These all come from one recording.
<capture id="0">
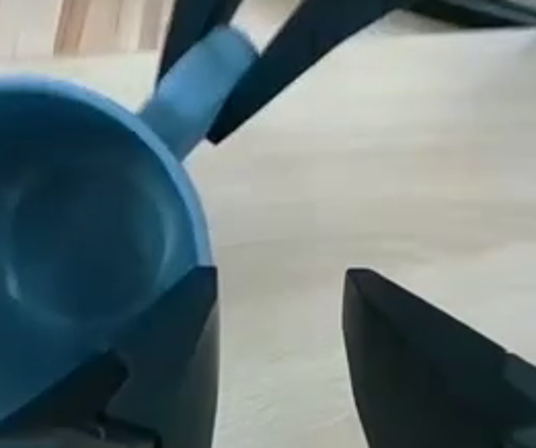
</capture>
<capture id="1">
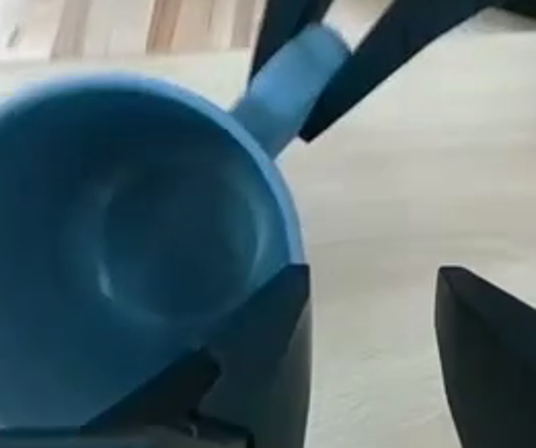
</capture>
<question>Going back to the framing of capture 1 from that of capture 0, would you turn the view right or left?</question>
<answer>Left</answer>
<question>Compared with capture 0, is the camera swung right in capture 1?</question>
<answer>No</answer>
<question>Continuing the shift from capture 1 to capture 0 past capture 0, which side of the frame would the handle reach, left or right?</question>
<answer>Left</answer>
